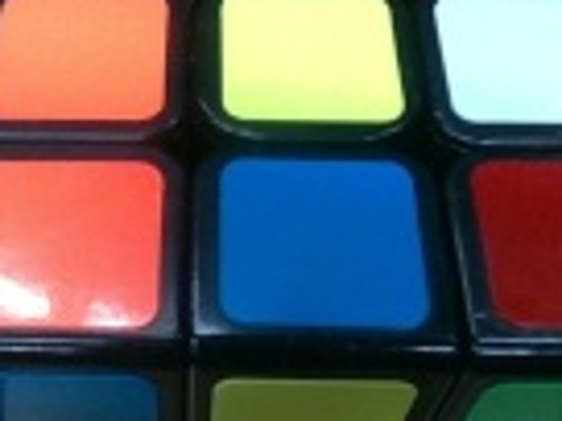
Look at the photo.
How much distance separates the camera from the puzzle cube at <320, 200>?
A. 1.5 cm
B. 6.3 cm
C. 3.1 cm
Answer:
B
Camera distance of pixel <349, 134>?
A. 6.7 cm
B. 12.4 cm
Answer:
A
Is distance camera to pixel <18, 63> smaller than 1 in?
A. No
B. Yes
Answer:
A
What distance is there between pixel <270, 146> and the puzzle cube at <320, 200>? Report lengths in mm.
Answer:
6 mm
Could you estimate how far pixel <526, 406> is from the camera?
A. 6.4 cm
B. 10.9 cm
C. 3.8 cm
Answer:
A
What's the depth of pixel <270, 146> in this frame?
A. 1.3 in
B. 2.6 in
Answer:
B
